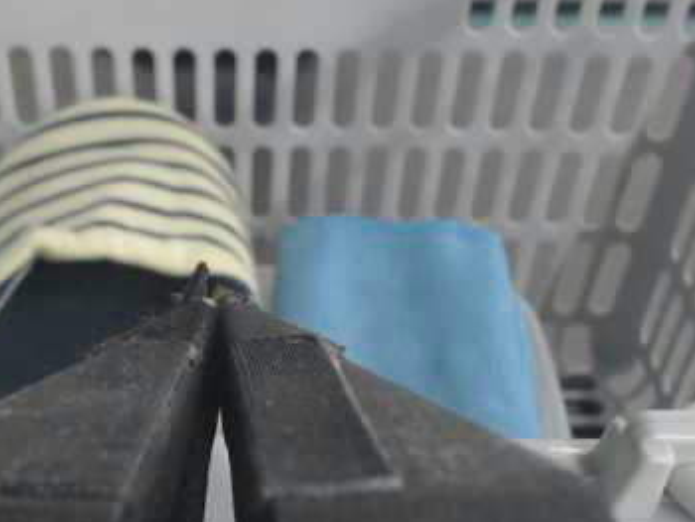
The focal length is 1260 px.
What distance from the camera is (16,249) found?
38.1cm

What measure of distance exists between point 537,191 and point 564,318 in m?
0.07

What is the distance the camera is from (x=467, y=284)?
16.95 inches

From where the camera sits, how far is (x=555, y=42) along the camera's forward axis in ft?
1.60

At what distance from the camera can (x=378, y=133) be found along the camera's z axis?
51.0 centimetres

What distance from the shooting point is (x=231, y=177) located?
0.48 meters

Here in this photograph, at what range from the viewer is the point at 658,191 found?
1.761 ft

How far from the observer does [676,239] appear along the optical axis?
1.746 feet

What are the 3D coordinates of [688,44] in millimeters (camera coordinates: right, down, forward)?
(130, -83, 495)

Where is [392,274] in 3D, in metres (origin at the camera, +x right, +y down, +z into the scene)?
(0.015, 0.005, 0.435)

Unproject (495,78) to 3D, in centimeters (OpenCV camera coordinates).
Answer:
(5.7, -7.1, 49.6)

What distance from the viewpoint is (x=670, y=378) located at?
51.8 centimetres

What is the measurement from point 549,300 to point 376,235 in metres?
0.15

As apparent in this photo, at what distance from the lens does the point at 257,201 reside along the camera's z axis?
0.53m
